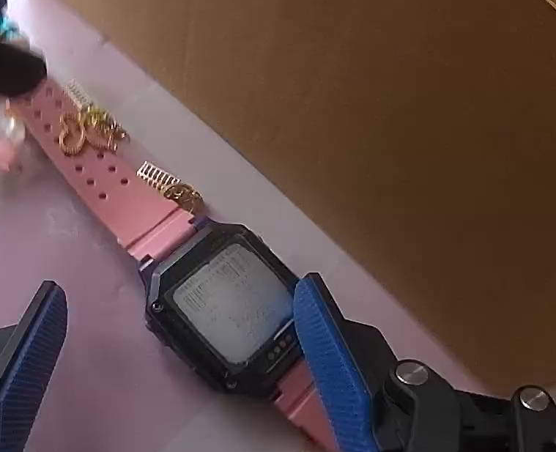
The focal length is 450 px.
(1) Estimate how far from the lens the spot at [280, 161] is. Answer in a sentence.
Solution: Its depth is about 16.2 cm.
(2) Estimate how far from the lens the spot at [147, 138] is. Answer in a sentence.
Solution: Its depth is about 15.8 cm.
(3) Estimate how far from the lens the spot at [337, 189] is. Answer in a sentence.
Solution: Its depth is about 15.3 cm.
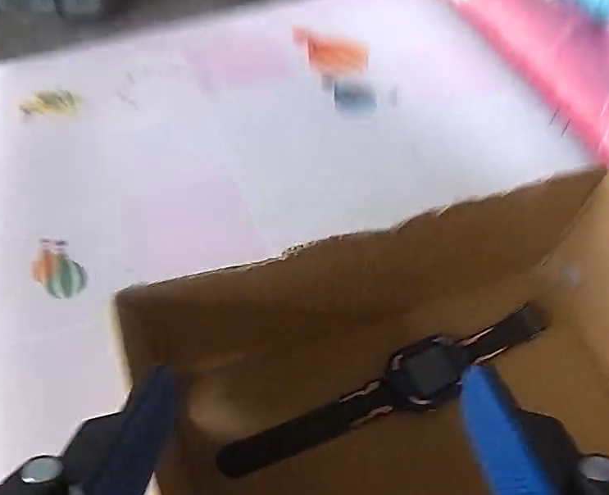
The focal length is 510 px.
(4) Estimate how far from the lens the spot at [448, 30] is. Answer in a sentence.
Solution: Its depth is about 51.1 cm.
(5) Estimate how far from the lens the spot at [347, 283] is. Answer in a sentence.
Solution: Its depth is about 26.7 cm.
(6) Estimate how far from the lens the spot at [369, 392] is. Answer in a sentence.
Solution: Its depth is about 29.1 cm.
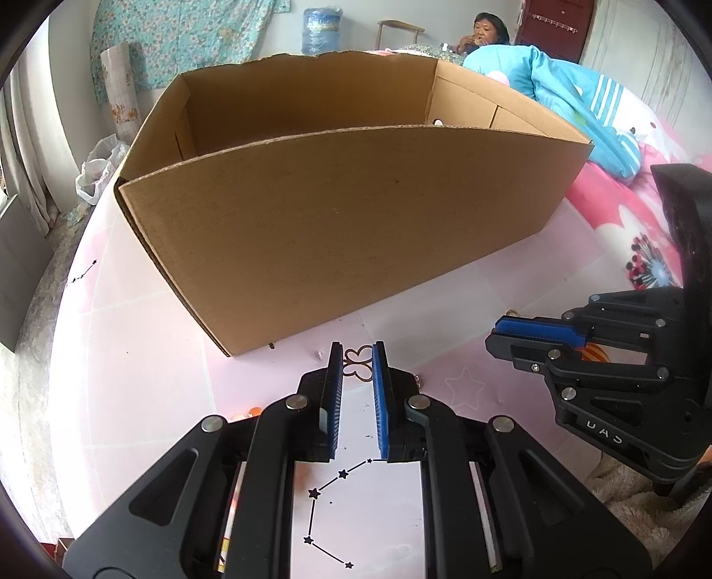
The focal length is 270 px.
(7) Estimate how far from the lens the spot at [250, 405] is. Answer in a sentence.
Solution: Its depth is about 12.1 cm.
(8) Estimate how far from the lens the spot at [270, 217] is. Answer in a sentence.
Solution: Its depth is about 7.5 cm.
(9) Estimate how far from the lens the spot at [319, 352] is. Answer in a sentence.
Solution: Its depth is about 14.2 cm.
